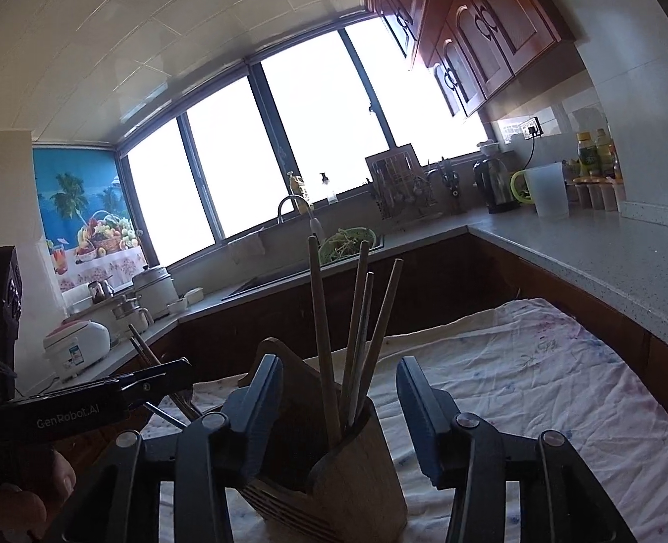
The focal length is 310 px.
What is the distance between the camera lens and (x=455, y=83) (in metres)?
1.214

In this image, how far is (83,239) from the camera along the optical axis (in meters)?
1.548

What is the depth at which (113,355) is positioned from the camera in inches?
42.03

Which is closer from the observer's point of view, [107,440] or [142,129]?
[107,440]

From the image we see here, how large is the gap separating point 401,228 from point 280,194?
87.2 centimetres

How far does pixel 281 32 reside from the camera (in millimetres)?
1576

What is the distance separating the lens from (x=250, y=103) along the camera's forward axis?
72.77 inches

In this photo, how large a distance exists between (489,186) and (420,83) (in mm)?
1015

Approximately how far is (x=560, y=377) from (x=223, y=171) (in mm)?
2183

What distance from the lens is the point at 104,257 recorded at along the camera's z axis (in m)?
1.702

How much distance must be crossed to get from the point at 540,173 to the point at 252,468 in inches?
37.27

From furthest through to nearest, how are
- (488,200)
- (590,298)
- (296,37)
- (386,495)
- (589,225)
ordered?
1. (296,37)
2. (488,200)
3. (589,225)
4. (590,298)
5. (386,495)

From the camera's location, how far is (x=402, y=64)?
163.0 cm

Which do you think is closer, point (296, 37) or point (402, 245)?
point (402, 245)

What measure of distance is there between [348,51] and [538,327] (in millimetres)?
2028

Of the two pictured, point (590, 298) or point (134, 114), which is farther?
point (134, 114)

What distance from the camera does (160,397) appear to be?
0.481ft

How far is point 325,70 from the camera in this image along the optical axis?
1715 mm

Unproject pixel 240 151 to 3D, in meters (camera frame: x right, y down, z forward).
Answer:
(-0.651, -0.836, 1.942)

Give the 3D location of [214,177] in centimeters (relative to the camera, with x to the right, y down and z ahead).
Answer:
(-85.6, -68.2, 201.2)

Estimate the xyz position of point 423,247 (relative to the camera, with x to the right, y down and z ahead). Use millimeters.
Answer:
(346, -95, 1148)

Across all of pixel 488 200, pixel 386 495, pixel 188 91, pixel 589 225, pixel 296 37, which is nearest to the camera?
pixel 386 495

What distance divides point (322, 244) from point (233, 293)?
20.85 inches
